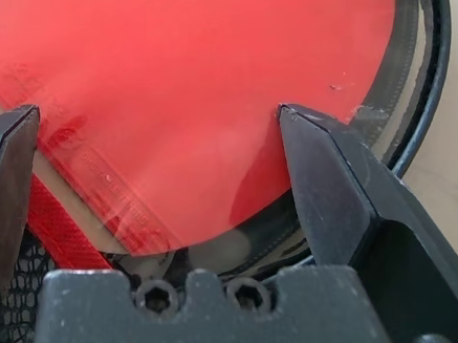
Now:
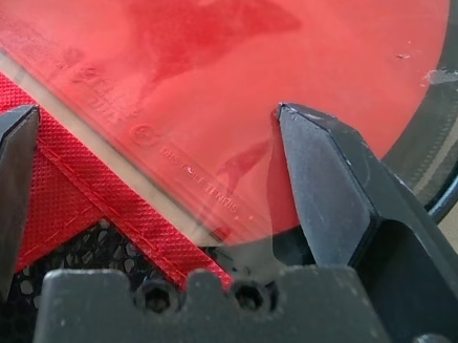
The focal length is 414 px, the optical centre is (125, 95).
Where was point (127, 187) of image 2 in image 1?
[47, 186]
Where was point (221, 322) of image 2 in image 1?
on the gripper
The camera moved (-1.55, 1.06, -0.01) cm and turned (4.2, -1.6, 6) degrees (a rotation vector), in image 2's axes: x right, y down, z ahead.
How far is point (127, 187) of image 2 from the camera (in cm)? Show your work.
In image 1: (47, 186)
Lens distortion: small
Corrected for the turn = (47, 186) rotated by (-4.2, 1.6, -6) degrees = (69, 225)
Parallax in x = 69 - 127 = -58 px
Pixels from centre = 69 - 125 = -56 px
Depth = (focal length * move right - pixels from centre * move ahead) / parallax = (414 * (-1.55) - (-56) * (-0.01)) / (-58) = (-641.7 - 0.56) / (-58) = -642.26 / (-58) = 11.1 cm
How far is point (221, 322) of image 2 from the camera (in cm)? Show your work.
In image 1: it moves with the camera, so can't triangulate
Estimated depth: about 5.4 cm
